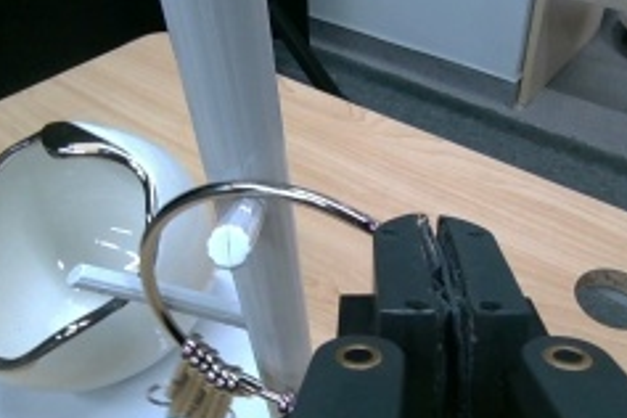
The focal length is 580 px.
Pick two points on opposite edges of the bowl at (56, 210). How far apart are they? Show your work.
Physical size ≈ 12.2 cm
Edges: (43, 386), (74, 123)
Size in the image = √((74 − 43)² + (386 − 123)²) = 265 px
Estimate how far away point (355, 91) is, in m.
1.74
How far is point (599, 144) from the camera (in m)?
1.50
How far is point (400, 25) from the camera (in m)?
1.70
